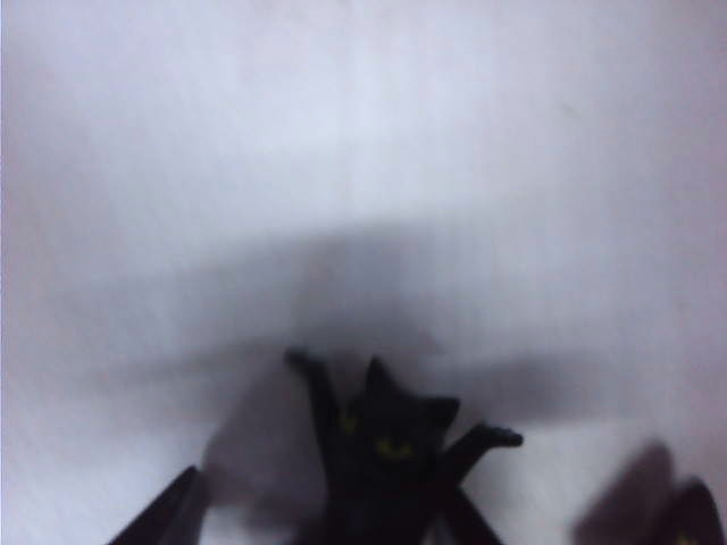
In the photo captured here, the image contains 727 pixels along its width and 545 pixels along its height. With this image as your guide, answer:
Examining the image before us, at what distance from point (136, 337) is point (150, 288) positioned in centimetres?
1.0

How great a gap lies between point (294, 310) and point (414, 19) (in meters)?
0.060

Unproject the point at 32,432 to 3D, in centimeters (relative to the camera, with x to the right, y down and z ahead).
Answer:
(-6.8, 3.3, 10.4)

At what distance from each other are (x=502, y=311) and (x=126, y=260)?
0.075 meters

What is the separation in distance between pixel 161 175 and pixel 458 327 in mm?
65

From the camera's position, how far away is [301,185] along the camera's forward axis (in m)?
0.100

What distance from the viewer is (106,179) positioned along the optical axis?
100 millimetres

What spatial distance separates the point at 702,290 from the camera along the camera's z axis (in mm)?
103

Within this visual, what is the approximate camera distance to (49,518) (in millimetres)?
106

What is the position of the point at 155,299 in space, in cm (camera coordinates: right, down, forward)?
(-4.2, 0.6, 10.2)

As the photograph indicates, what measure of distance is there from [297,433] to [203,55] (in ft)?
0.249

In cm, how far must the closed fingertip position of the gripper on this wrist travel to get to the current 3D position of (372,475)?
1.3

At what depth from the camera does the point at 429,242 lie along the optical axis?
10.2 cm

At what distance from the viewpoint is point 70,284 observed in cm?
10.2

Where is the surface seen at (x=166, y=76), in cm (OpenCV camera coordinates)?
(-3.9, -3.7, 9.9)

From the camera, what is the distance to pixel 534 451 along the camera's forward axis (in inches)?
4.14

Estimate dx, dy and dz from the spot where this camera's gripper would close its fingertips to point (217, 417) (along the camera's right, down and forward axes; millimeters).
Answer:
(-22, -8, 9)

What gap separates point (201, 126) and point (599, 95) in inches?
3.00

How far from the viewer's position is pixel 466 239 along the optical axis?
0.333 ft

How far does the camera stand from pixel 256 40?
98mm

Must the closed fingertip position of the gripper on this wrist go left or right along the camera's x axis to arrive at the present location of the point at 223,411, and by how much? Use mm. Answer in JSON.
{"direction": "left", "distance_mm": 21}
